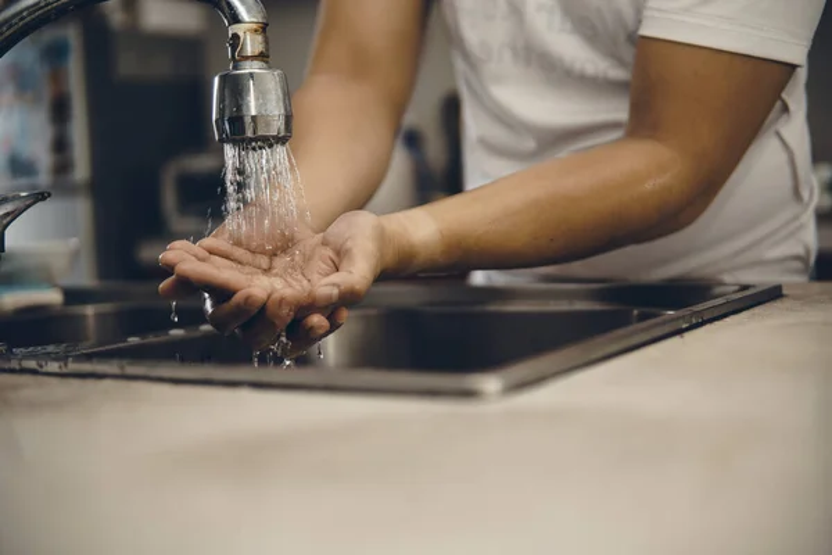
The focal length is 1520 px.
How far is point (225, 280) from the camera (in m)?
0.86
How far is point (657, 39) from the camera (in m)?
0.99
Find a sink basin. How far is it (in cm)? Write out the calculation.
Location: (411, 339)
Edge pixels: (86, 355), (660, 314)
Span in pixels = √((660 − 86)² + (355 − 314)²) = 575 px
Actual span ≈ 42.0 cm
Distance from the camera = focal length × actual span / span in pixels = 1520 × 42.0 / 575 = 111.0 cm
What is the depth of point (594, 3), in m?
1.09
